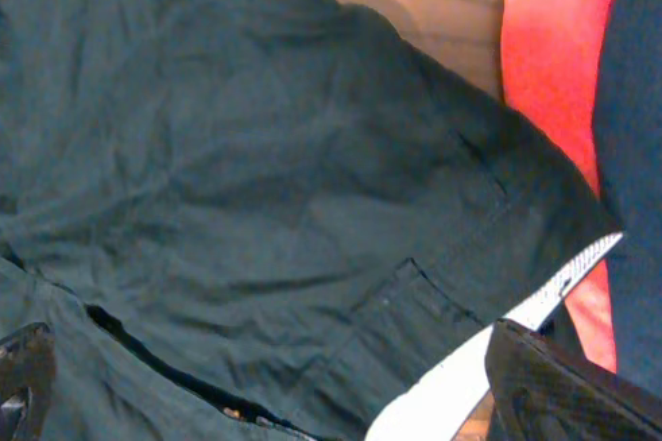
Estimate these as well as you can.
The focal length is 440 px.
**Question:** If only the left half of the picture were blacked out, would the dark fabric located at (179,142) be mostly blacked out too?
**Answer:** Yes

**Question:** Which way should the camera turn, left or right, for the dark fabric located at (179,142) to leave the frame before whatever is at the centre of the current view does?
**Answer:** Right

